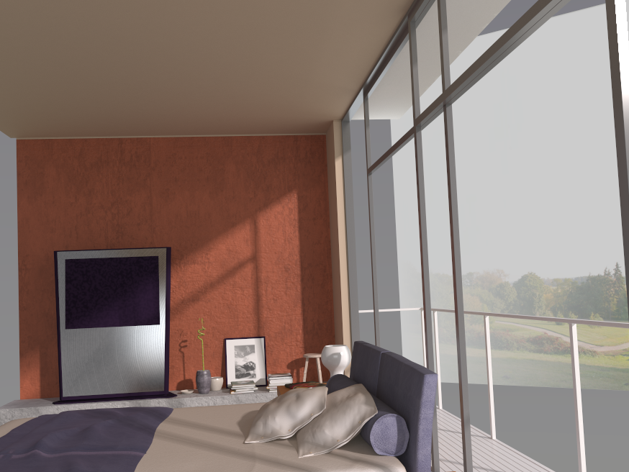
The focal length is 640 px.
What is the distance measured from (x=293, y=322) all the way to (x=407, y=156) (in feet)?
60.9

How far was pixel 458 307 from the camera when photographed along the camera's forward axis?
12.0ft

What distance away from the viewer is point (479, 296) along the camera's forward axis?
23198mm

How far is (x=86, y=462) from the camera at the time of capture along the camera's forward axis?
2.83 m

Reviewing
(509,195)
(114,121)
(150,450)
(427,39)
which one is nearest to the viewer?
(150,450)

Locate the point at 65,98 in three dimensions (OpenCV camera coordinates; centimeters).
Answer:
(-226, -125, 580)

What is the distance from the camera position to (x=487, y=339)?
5136 millimetres

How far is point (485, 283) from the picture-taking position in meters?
23.1

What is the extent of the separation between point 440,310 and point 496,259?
17502 mm

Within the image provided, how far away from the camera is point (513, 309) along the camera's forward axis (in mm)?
22525

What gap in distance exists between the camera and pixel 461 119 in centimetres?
2391

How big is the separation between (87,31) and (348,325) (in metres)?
3.88

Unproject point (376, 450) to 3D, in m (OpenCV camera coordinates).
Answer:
(0.28, 0.96, 2.85)

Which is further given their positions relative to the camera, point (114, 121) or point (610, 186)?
point (610, 186)

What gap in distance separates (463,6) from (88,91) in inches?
129

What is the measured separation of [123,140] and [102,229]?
41.0 inches

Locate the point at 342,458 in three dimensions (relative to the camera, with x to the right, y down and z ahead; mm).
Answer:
(126, 988, 2809)

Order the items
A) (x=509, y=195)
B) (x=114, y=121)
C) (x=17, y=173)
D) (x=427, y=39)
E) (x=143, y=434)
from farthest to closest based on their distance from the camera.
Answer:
(x=509, y=195), (x=17, y=173), (x=114, y=121), (x=427, y=39), (x=143, y=434)

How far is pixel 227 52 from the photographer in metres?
4.90

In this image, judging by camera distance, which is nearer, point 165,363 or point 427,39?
point 427,39

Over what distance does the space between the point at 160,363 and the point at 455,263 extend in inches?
157

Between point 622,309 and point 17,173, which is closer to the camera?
point 17,173

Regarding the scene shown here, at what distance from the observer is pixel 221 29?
446cm
